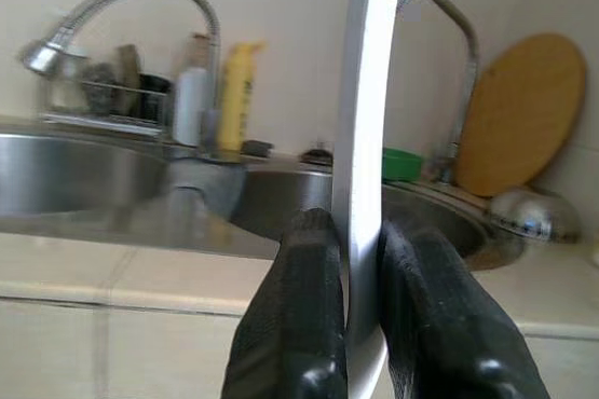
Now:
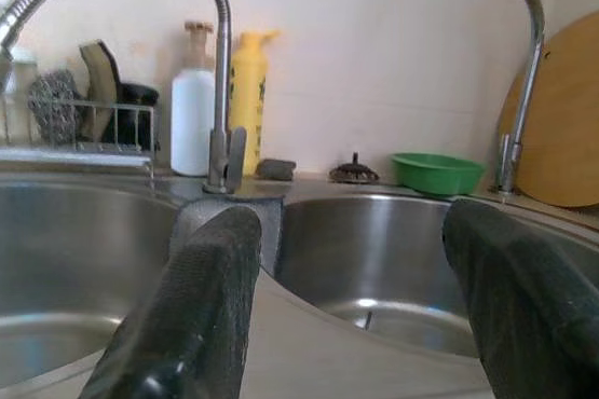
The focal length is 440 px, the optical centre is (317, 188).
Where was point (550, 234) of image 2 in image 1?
[450, 211]
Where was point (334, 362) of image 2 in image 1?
[204, 232]
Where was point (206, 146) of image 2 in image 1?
[199, 124]
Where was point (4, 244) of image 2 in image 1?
[55, 179]
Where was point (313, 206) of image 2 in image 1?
[273, 175]
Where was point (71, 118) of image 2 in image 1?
[109, 97]
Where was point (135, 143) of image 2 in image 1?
[151, 119]
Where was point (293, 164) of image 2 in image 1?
[270, 145]
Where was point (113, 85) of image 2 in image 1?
[136, 76]
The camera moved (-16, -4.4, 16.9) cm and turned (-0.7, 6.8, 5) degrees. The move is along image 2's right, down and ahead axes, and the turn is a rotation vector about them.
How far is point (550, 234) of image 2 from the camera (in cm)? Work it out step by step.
In image 1: (450, 211)
Lens distortion: small
Corrected for the turn = (450, 211) rotated by (0.7, -6.8, -5) degrees = (396, 196)
Parallax in x = 396 - 550 = -154 px
Pixels from centre = 396 - 317 = 79 px
Depth = (focal length × move right - pixels from centre × move ahead) / parallax = (440 × (-16) - 79 × 16.9) / (-154) = (-7040 - 1335.1) / (-154) = -8375.1 / (-154) = 54.4 cm
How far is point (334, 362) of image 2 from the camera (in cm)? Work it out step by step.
In image 1: (204, 232)
Lens distortion: small
Corrected for the turn = (204, 232) rotated by (0.7, -6.8, -5) degrees = (151, 241)
Parallax in x = 151 - 334 = -183 px
Pixels from centre = 151 - 317 = -166 px
Depth = (focal length × move right - pixels from centre × move ahead) / parallax = (440 × (-16) - (-166) × 16.9) / (-183) = (-7040 - (-2805.4)) / (-183) = -4234.6 / (-183) = 23.1 cm
